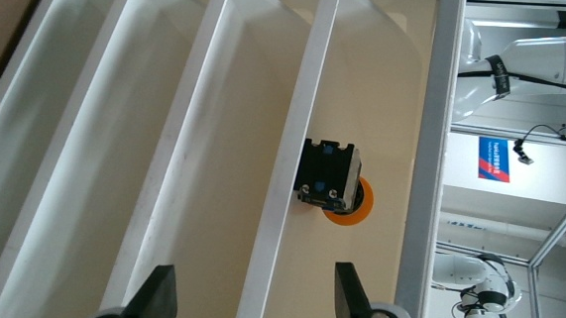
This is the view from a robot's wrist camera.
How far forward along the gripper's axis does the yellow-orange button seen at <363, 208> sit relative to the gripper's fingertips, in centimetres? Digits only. 7.3
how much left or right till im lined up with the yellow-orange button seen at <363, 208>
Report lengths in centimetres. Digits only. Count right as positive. +6.1
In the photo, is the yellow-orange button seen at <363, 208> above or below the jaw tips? above
